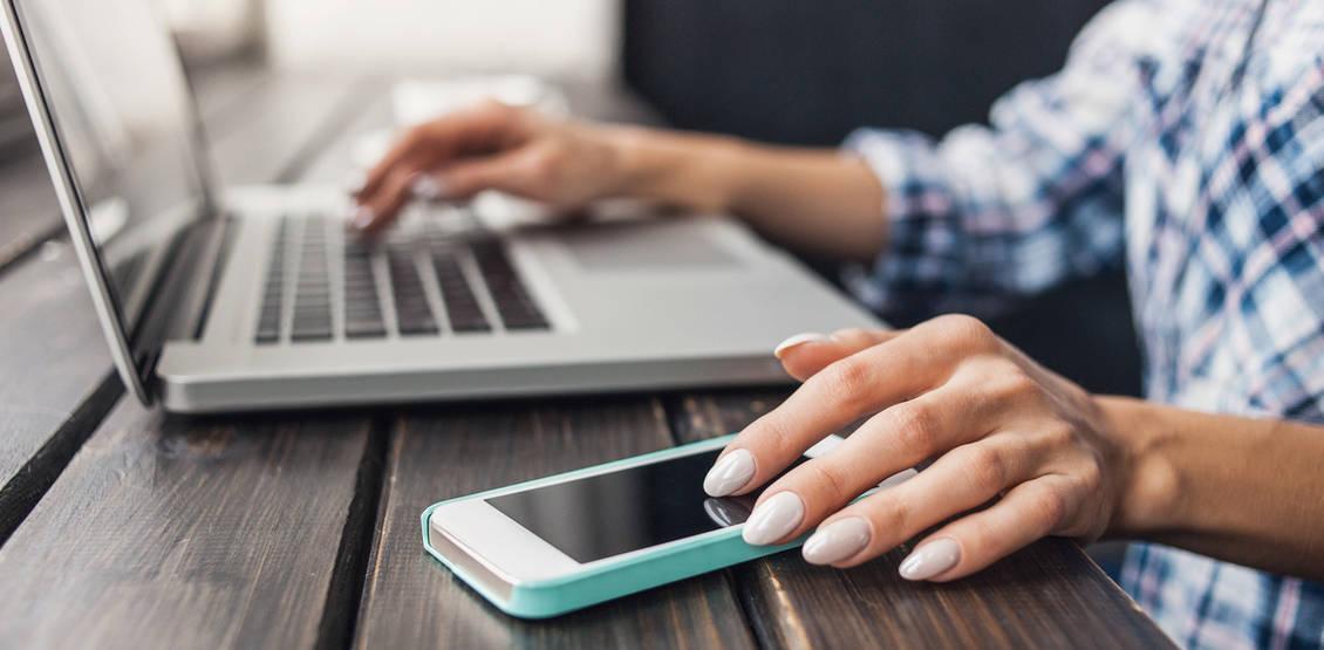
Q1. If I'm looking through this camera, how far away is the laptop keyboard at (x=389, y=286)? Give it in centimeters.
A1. 57 cm

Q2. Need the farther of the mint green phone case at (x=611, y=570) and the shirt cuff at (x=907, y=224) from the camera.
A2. the shirt cuff

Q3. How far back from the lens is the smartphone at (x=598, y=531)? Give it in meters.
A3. 0.39 m

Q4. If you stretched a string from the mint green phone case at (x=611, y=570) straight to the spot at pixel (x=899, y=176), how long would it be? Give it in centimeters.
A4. 42 cm

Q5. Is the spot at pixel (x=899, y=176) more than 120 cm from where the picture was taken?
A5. no

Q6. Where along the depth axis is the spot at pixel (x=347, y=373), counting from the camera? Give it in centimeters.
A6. 47 cm

